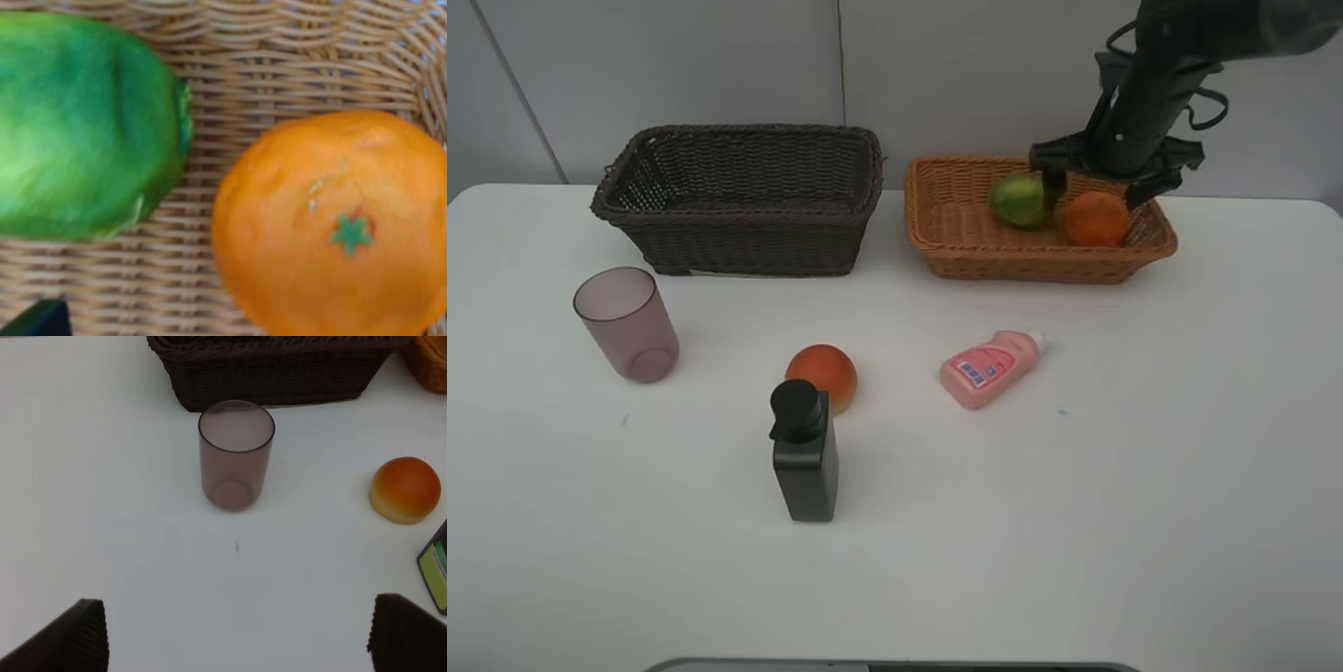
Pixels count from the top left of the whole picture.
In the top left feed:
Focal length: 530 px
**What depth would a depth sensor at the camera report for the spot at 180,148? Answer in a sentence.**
The z-distance from the camera to the spot at 180,148 is 160 millimeters.

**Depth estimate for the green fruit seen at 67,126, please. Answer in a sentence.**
The distance between the lens and the green fruit seen at 67,126 is 136 millimeters.

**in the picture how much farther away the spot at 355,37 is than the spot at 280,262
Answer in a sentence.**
From the camera, the spot at 355,37 is more distant than the spot at 280,262 by 47 millimeters.

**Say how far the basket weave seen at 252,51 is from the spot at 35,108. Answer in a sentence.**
The distance of the basket weave seen at 252,51 from the spot at 35,108 is about 90 millimeters.

